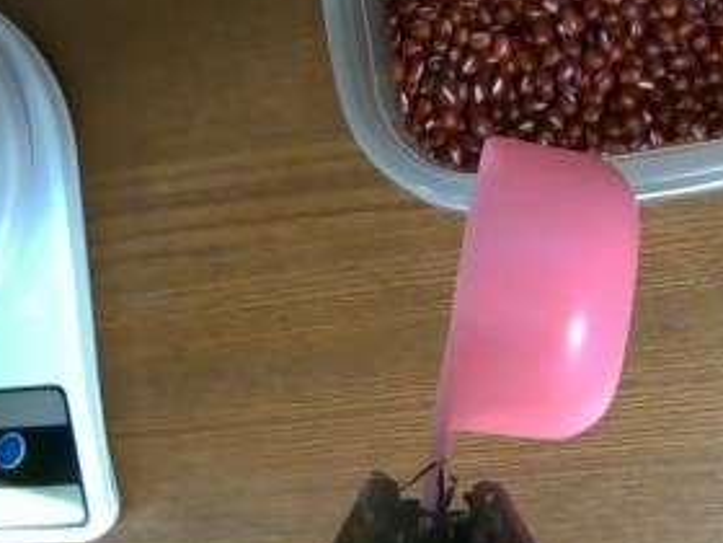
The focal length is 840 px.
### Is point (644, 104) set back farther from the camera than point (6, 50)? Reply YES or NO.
NO.

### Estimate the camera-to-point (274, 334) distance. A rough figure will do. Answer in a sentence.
Measured from the camera, point (274, 334) is 33 cm away.

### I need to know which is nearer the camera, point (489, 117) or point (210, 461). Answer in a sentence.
Looking at point (489, 117) and point (210, 461), what sits nearer the lens is point (489, 117).

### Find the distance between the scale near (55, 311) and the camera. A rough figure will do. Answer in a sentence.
In camera coordinates, the scale near (55, 311) has a depth of 33 cm.

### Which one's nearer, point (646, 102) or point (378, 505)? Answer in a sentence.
Of point (646, 102) and point (378, 505), the shallower in depth is point (378, 505).

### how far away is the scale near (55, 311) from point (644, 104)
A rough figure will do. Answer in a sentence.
Going straight from point (644, 104) to the scale near (55, 311) covers 23 cm.

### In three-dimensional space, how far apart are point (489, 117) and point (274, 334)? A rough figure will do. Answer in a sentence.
As the crow flies, point (489, 117) to point (274, 334) is 13 cm.

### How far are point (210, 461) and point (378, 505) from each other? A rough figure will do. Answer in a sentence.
In the real scene, point (210, 461) and point (378, 505) are separated by 26 cm, point to point.

